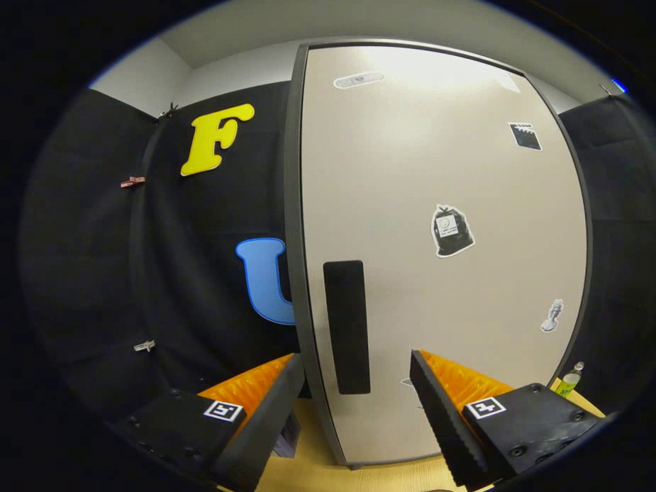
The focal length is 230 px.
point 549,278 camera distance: 16cm
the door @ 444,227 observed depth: 18cm
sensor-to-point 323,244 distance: 20cm
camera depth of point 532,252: 17cm
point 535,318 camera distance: 17cm
